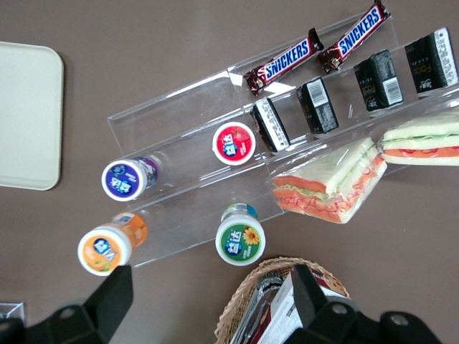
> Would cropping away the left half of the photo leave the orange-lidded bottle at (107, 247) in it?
no
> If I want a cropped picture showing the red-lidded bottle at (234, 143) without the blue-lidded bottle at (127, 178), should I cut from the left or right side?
left
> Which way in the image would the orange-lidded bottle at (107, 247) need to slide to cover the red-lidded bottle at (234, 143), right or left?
right
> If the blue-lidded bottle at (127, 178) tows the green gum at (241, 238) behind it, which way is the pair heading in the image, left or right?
left
